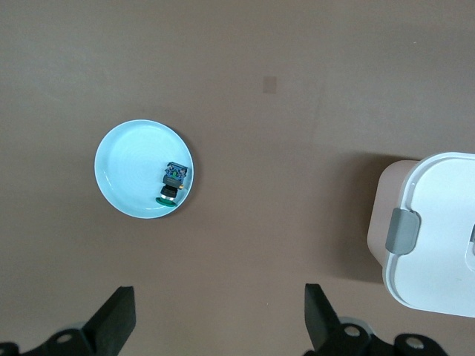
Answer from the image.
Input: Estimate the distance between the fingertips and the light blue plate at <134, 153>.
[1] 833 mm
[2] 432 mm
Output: 2
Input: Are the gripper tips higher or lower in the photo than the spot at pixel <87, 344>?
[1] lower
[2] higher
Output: 2
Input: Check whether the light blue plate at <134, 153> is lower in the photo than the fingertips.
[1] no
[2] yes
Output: 1
